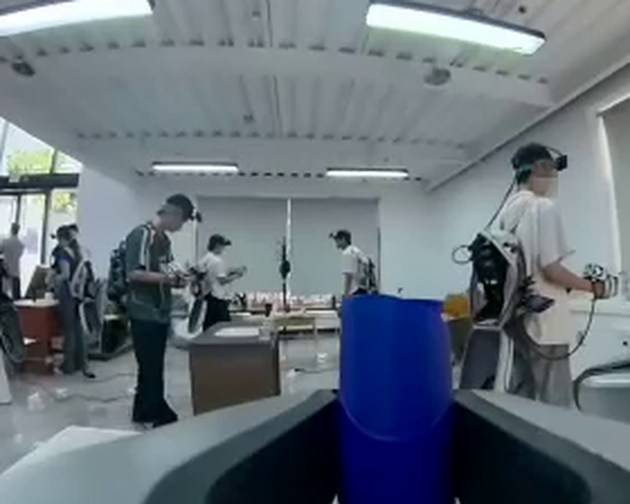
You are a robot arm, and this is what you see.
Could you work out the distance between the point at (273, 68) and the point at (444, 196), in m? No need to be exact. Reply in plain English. Roughly 3.6 meters in a straight line.
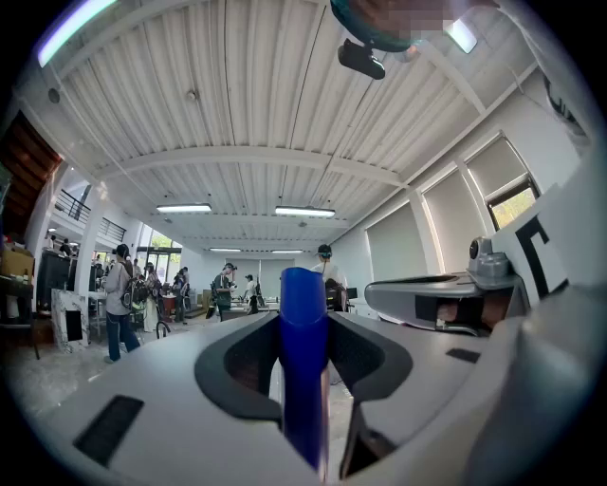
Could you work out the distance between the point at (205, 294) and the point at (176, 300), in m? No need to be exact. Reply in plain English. Roughly 1.6 meters in a straight line.
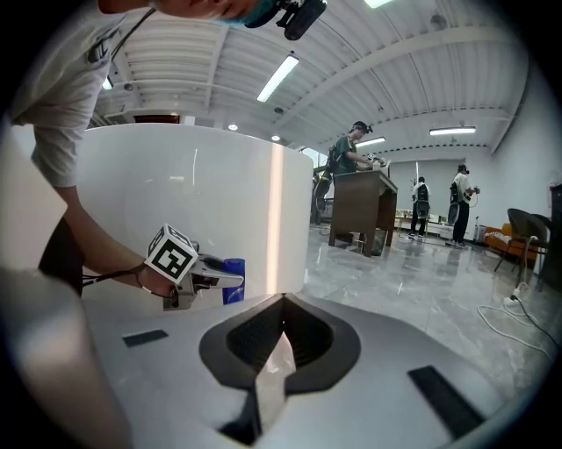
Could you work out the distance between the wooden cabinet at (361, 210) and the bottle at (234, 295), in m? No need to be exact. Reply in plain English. Roughly 1.2 meters in a straight line.
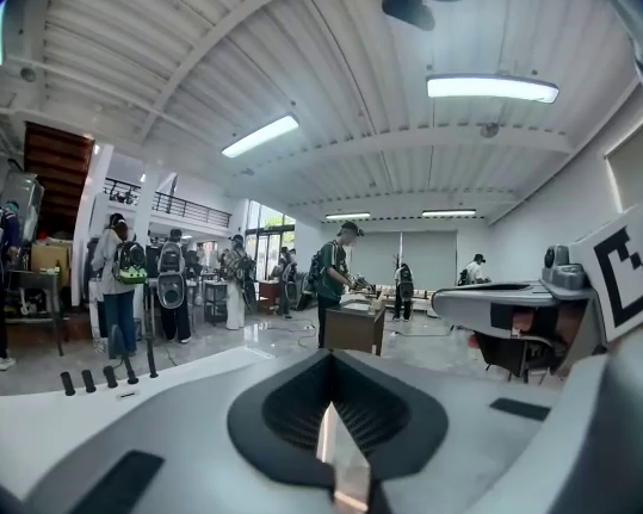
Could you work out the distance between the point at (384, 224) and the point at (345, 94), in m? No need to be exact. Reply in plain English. Roughly 3.8 meters in a straight line.
